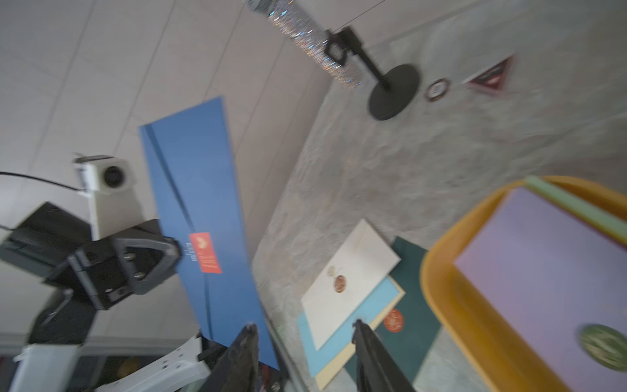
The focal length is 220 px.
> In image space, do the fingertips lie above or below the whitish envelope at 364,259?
In the photo, the fingertips are below the whitish envelope at 364,259.
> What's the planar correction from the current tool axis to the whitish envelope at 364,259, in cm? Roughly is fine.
Move 11 centimetres right and 17 centimetres down.
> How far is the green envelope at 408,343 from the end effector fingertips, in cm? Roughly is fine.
approx 29 centimetres
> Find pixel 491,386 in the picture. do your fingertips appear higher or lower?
The fingertips are higher in the picture.
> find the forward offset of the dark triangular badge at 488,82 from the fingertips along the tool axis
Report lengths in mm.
Roughly 321 millimetres.
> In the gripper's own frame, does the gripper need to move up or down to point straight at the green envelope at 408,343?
Move the gripper down.
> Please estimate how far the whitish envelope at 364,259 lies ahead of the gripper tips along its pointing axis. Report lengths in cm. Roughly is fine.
About 26 centimetres.
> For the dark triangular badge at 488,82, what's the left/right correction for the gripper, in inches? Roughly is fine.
I'd say 11 inches right.
